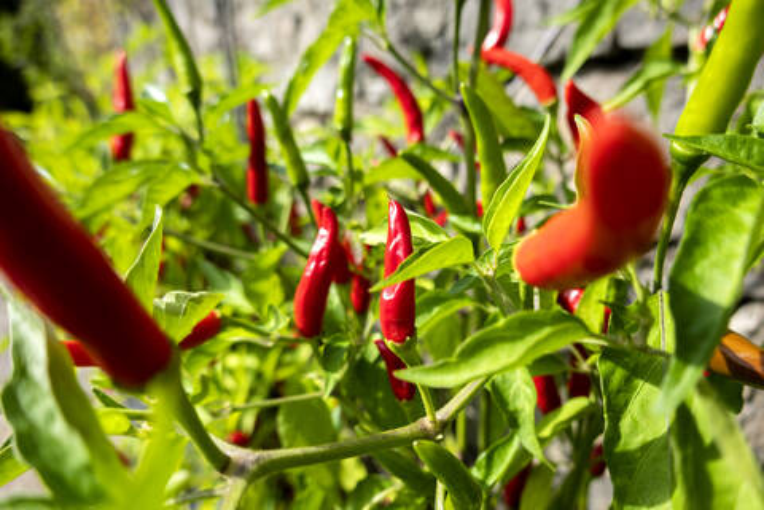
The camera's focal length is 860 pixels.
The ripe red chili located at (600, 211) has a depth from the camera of 6 inches.
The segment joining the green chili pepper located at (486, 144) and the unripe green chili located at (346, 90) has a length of 4 inches.
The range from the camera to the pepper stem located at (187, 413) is 8 inches.
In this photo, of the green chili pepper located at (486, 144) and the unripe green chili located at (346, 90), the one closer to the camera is the green chili pepper.
